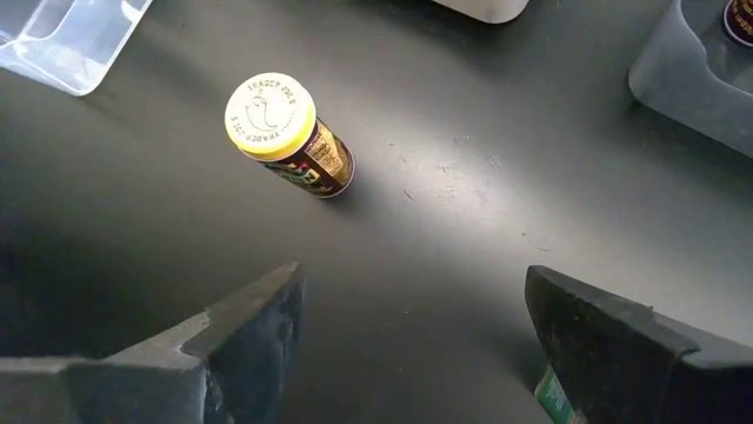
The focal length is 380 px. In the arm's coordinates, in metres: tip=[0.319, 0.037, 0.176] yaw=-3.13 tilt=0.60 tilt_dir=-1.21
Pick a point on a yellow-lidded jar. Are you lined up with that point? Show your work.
Yellow-lidded jar: at (278, 133)
Going straight down, the gripper lands at: (450, 286)
Error right in the image ≈ -0.086 m
Error up in the image ≈ 0.081 m
Image right, in the arm's axes = (cos(yaw), sin(yaw)) = (cos(-3.13), sin(-3.13)) = (-1.000, -0.012)
Image up, in the arm's axes = (-sin(yaw), cos(yaw)) = (0.012, -1.000)
Move = error right × image right + error up × image up = -0.086 × (-1.000, -0.012) + 0.081 × (0.012, -1.000) = (0.087, -0.080) m
New position = tip + move = (0.319, 0.037) + (0.087, -0.080) = (0.406, -0.043) m
Distance to move = √(0.087² + (-0.080)²) = 0.118 m
Lined up (within 0.02 m)? 0.118 ≥ 0.02, so no
